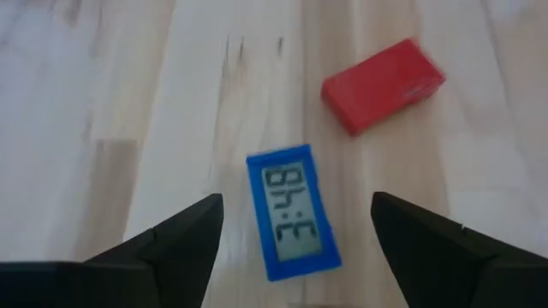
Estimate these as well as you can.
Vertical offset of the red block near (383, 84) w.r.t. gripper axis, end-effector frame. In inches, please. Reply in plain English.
Jog 1.6 inches up.
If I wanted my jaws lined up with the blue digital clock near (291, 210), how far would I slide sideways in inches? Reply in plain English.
Should be 0.1 inches left.
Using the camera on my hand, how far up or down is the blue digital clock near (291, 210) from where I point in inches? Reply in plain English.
Move 0.7 inches down.
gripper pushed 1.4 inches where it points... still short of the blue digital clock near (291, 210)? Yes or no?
No.
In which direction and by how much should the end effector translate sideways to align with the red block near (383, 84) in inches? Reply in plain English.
Something like 2.0 inches right.
